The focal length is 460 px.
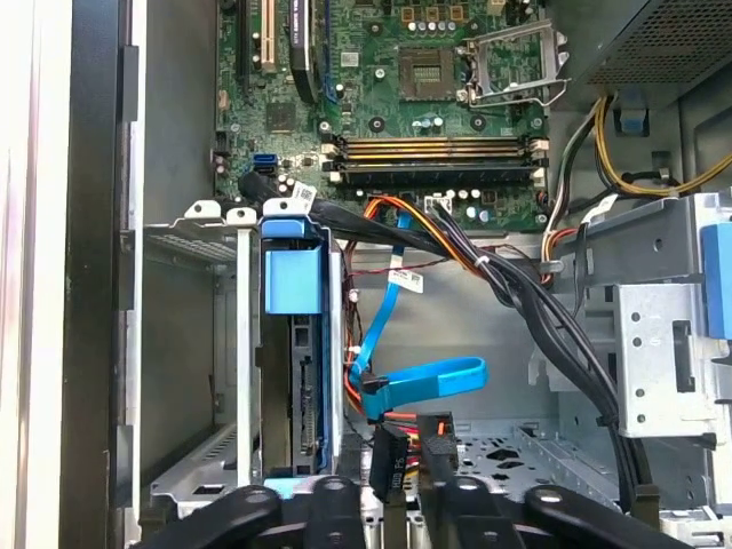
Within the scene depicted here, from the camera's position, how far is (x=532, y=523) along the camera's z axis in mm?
108

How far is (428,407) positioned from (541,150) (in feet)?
0.665

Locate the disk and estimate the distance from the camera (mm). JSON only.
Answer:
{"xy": [301, 378], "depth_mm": 190}

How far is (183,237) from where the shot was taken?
0.222m

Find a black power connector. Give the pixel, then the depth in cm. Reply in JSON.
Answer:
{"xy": [389, 453], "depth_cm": 15.3}

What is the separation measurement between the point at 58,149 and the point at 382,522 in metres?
0.368

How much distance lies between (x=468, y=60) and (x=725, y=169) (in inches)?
7.27

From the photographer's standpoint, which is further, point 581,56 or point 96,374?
point 581,56

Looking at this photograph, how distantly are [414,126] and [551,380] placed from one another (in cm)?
20.1

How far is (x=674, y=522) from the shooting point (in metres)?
0.170

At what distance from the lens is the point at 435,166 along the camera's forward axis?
0.312 metres

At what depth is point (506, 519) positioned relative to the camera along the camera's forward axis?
97 millimetres

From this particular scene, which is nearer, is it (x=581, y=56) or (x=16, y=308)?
(x=581, y=56)

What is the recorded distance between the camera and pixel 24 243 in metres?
0.351

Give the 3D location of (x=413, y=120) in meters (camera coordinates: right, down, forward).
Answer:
(0.037, -0.119, 0.336)

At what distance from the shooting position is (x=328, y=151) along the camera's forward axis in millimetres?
315

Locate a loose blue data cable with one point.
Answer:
(428, 378)

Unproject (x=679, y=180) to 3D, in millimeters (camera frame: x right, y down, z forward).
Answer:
(239, -77, 339)

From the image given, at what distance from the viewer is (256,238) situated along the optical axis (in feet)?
0.659

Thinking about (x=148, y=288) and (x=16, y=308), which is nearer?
(x=148, y=288)
